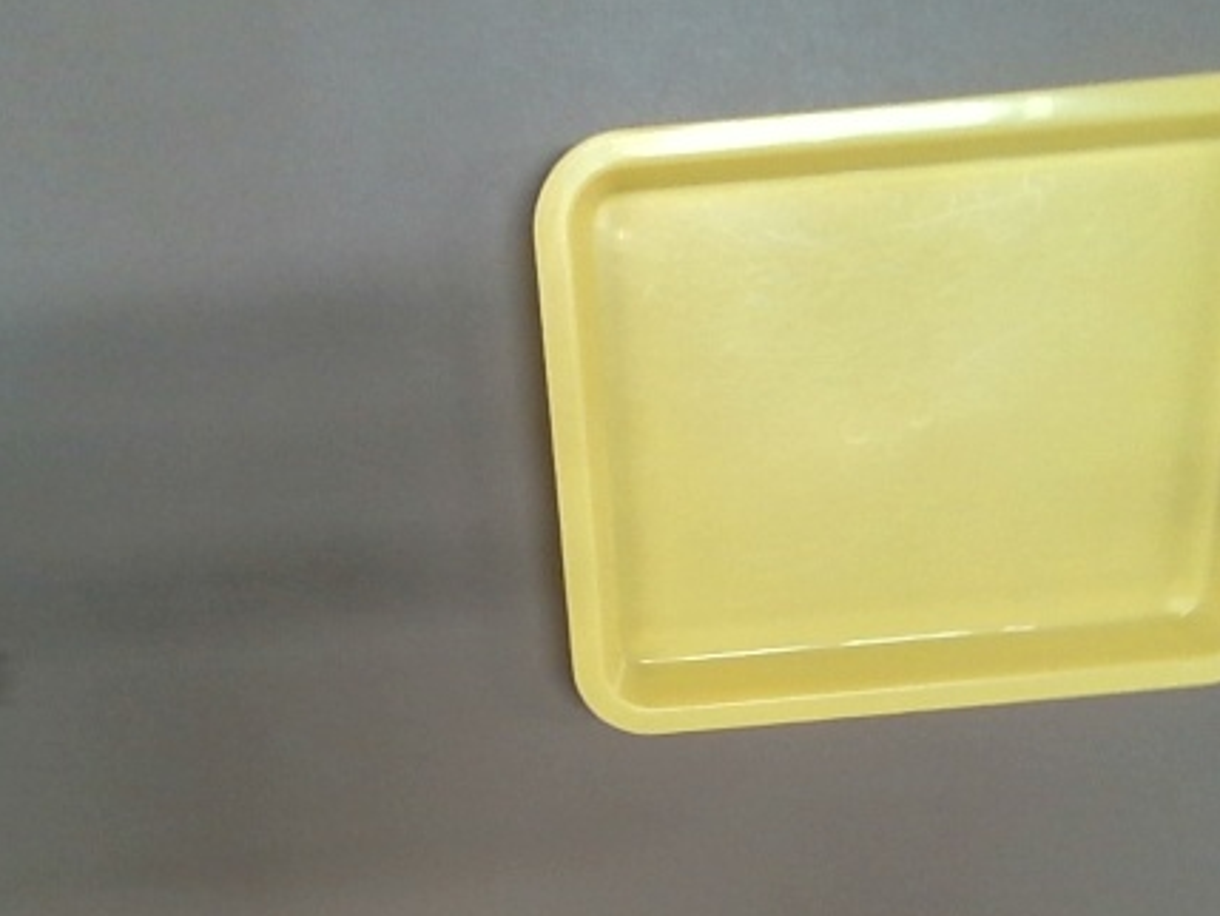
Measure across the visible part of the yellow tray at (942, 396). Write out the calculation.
Real size ≈ 26.3 cm
Edge pixels: (944, 104), (999, 702)
Apparent size = √((999 − 944)² + (702 − 104)²) = 601 px
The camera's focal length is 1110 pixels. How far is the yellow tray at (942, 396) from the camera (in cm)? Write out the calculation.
Distance = focal length × real size / apparent size = 1110 × 26.3 / 601 = 48.6 cm
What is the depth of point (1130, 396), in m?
0.490
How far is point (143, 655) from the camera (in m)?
0.528
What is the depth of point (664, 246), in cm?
46.4
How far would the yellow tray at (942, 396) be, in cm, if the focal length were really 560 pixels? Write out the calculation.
Distance = focal length × real size / apparent size = 560 × 26.3 / 601 = 24.5 cm
